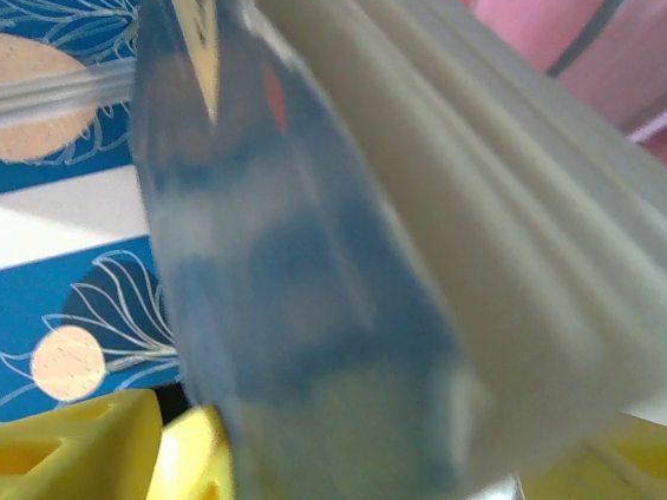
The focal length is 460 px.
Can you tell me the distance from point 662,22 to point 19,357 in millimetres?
737

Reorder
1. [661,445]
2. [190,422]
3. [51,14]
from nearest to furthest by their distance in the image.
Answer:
[661,445]
[190,422]
[51,14]

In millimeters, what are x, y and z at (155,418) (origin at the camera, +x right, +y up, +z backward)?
(-35, -33, -89)

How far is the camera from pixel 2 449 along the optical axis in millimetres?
69

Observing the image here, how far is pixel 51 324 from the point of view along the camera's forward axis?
24.55 inches

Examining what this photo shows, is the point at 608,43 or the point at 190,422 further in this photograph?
the point at 608,43

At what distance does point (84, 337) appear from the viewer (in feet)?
2.06

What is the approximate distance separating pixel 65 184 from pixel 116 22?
0.24 meters

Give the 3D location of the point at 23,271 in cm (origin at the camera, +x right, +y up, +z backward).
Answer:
(-42.9, -3.0, -62.8)

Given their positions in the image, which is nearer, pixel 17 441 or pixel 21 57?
pixel 17 441

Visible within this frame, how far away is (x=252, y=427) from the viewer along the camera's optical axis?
0.11 metres

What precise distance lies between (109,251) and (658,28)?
66.2 centimetres

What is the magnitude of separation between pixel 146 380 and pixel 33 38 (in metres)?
0.47

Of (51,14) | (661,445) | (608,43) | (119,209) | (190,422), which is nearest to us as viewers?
(661,445)

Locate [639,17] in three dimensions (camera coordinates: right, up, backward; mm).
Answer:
(106, 81, -159)

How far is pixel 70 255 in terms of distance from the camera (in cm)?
64.2

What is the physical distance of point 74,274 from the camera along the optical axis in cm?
63.9

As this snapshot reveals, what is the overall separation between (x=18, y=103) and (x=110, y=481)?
2.462ft

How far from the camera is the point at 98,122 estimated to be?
26.70 inches

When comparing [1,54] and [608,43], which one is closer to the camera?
[608,43]

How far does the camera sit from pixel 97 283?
0.64m

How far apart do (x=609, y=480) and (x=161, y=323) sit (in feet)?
2.15

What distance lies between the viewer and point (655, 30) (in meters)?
0.15
